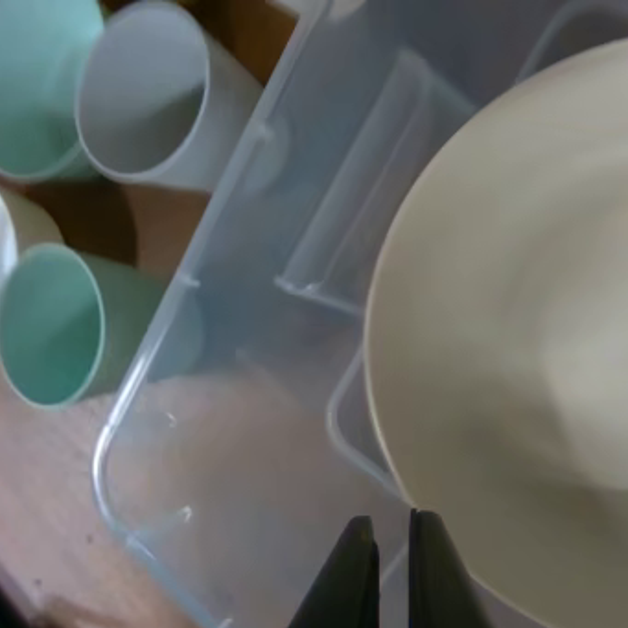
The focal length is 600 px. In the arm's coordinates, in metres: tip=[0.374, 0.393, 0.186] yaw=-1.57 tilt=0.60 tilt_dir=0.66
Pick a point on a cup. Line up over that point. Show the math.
Cup: at (168, 94)
Where the gripper would land: (529, 428)
Gap right in the image ≈ -0.177 m
Gap up in the image ≈ 0.159 m
Image right, in the arm's axes = (cos(yaw), sin(yaw)) = (cos(-1.57), sin(-1.57)) = (0.001, -1.000)
Image up, in the arm's axes = (-sin(yaw), cos(yaw)) = (1.000, 0.001)
Move = gap right × image right + gap up × image up = -0.177 × (0.001, -1.000) + 0.159 × (1.000, 0.001) = (0.159, 0.177) m
Goal = tip + move = (0.374, 0.393) + (0.159, 0.177) = (0.533, 0.570) m
Distance to move = √(0.159² + 0.177²) = 0.238 m
Lined up before the move (within 0.02 m)? 0.238 ≥ 0.02, so no
